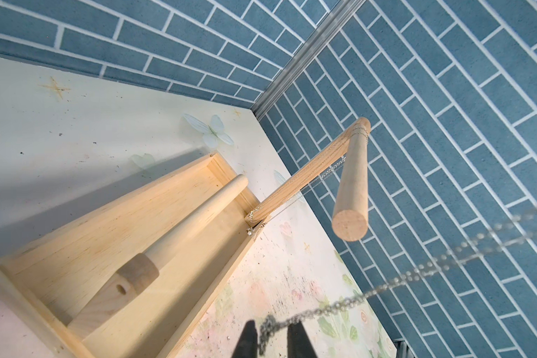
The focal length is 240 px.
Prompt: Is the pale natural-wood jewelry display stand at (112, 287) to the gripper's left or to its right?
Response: left

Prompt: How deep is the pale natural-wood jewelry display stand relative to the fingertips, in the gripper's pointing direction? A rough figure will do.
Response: 3 cm

